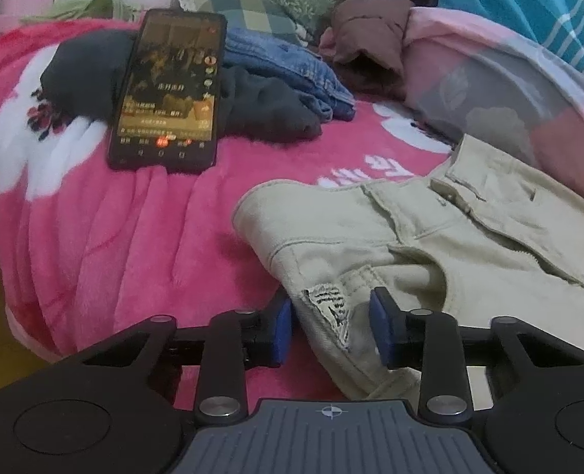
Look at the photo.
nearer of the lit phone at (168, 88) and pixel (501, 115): The lit phone at (168, 88)
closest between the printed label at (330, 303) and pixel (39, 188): The printed label at (330, 303)
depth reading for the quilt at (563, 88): 362 mm
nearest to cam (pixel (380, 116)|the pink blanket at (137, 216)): The pink blanket at (137, 216)
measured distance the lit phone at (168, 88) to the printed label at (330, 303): 209 mm
